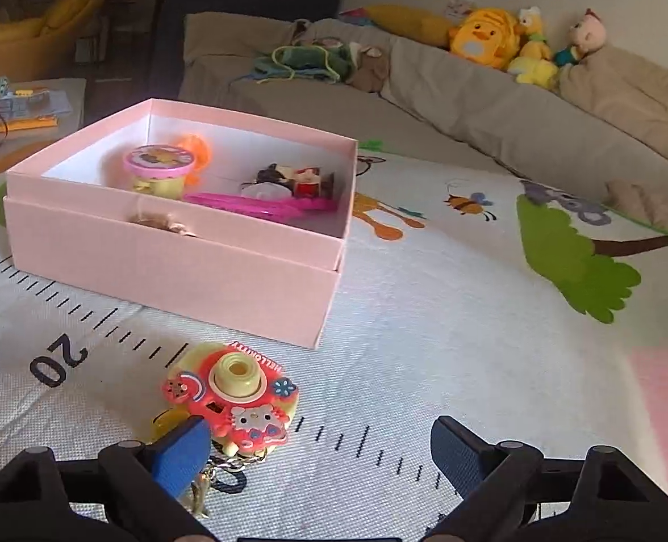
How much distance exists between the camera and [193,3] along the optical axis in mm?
1785

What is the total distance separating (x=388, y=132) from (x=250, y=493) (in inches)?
43.32

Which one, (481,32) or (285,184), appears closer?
(285,184)

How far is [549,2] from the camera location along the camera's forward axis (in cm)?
114.6

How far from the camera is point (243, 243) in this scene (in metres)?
0.197

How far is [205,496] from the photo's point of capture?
0.144 m

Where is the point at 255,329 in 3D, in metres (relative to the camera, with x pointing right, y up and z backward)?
(-0.042, -0.031, -0.223)

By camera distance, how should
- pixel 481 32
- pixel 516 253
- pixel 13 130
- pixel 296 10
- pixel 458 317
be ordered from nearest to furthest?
pixel 458 317 → pixel 516 253 → pixel 13 130 → pixel 481 32 → pixel 296 10

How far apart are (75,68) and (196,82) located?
7.472ft

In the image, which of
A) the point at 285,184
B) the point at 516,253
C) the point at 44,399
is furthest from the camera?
the point at 516,253

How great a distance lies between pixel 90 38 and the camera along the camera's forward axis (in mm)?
3014

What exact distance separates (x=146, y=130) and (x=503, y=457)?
0.375 metres

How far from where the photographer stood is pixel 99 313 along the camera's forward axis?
0.209m

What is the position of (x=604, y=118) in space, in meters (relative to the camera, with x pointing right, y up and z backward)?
(0.703, 0.420, -0.899)

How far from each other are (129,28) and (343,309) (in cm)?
418.9

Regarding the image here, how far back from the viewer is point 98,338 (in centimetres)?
19.5

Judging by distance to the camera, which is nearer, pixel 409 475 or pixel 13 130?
pixel 409 475

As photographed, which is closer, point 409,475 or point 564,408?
point 409,475

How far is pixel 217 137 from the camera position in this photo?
14.14 inches

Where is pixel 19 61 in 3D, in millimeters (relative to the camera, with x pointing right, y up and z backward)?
(-1388, 1007, -1349)

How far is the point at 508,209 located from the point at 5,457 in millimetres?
620

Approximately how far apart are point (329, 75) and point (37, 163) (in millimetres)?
1431

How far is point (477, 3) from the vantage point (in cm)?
142.0
